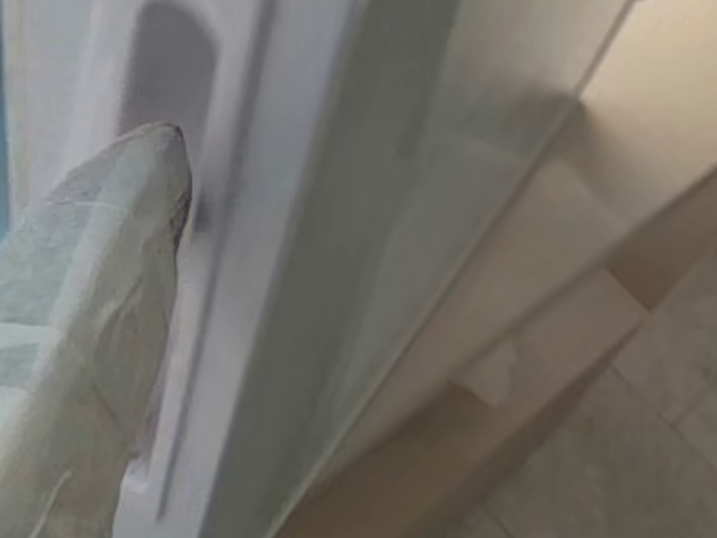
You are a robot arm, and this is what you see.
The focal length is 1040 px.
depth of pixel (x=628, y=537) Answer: Approximately 145.3 centimetres
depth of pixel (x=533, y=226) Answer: Approximately 53.7 centimetres
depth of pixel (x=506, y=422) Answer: Approximately 106.2 centimetres
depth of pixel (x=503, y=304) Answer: Approximately 50.3 centimetres
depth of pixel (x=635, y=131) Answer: Approximately 60.1 centimetres
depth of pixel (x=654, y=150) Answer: Approximately 59.5 centimetres
